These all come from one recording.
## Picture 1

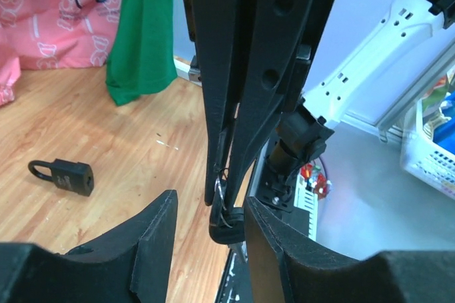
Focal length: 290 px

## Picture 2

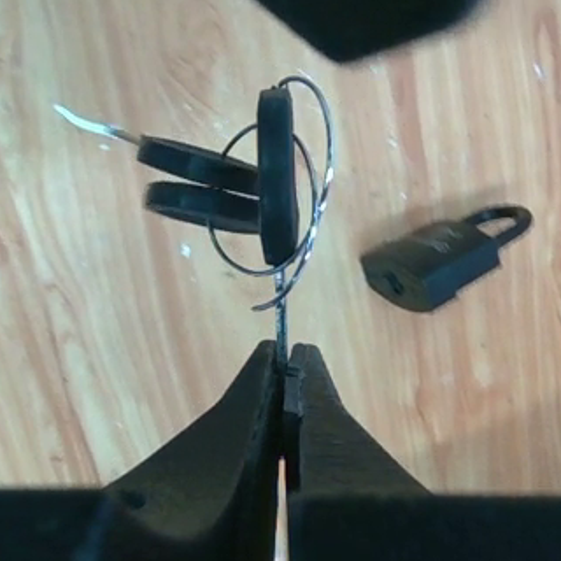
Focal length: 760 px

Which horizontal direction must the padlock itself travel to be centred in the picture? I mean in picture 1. right
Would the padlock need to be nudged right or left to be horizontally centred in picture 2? left
